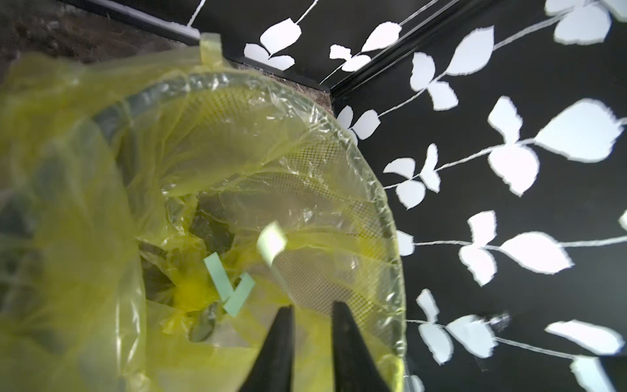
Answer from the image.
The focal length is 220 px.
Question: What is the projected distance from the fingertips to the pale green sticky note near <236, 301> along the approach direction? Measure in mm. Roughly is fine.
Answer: About 133 mm

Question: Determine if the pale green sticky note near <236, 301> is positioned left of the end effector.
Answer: Yes

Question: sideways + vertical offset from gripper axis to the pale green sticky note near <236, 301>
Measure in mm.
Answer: Left 94 mm, down 162 mm

